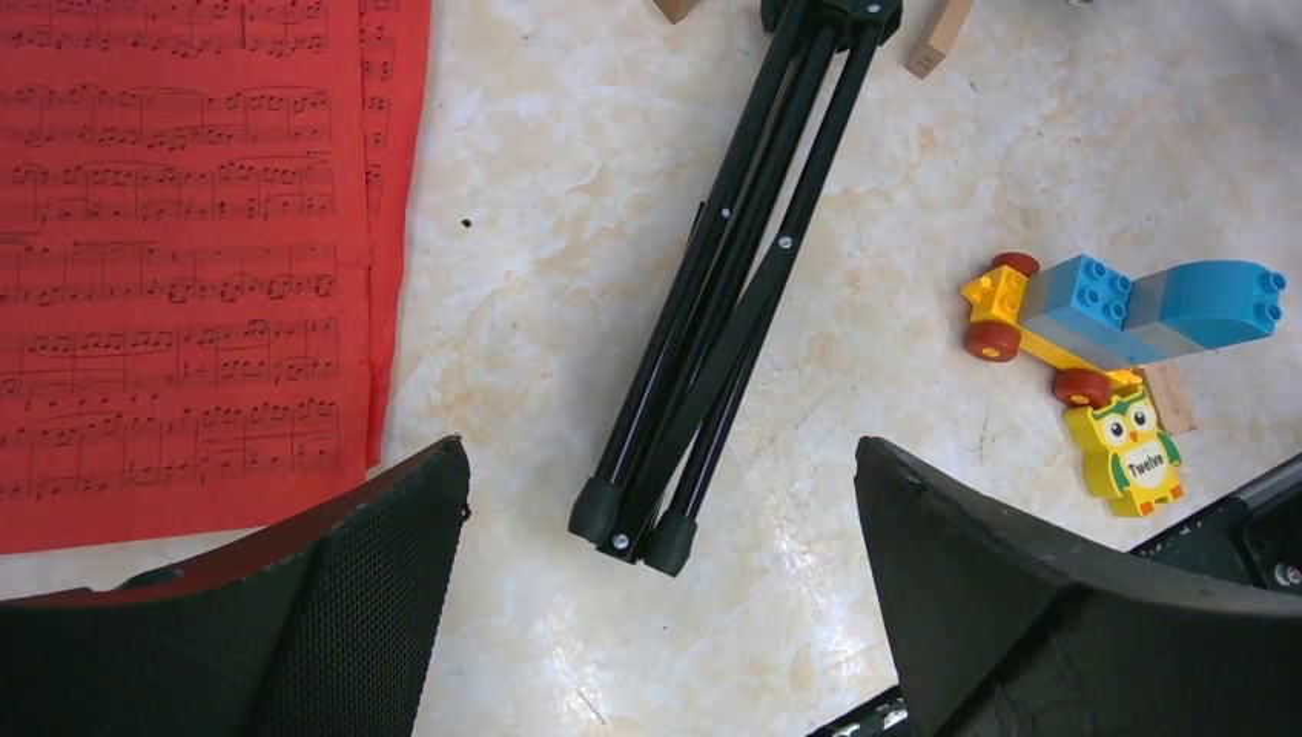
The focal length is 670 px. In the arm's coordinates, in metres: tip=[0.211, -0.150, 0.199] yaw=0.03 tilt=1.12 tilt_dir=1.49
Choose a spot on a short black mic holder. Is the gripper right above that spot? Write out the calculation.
Short black mic holder: at (711, 326)
Where the gripper would land: (592, 488)
Gap right in the picture: about 0.051 m
Gap up in the picture: about 0.073 m
Picture right, in the arm's axes = (cos(yaw), sin(yaw)) = (cos(0.03), sin(0.03)) = (1.000, 0.030)
Picture up, in the arm's axes = (-sin(yaw), cos(yaw)) = (-0.030, 1.000)
Move = gap right * picture right + gap up * picture up = 0.051 * (1.000, 0.030) + 0.073 * (-0.030, 1.000) = (0.049, 0.075) m
Goal = tip + move = (0.211, -0.150) + (0.049, 0.075) = (0.260, -0.075) m
Length of the move = sqrt(0.049^2 + 0.075^2) = 0.090 m
Lined up (within 0.02 m)? 0.090 >= 0.02, so no
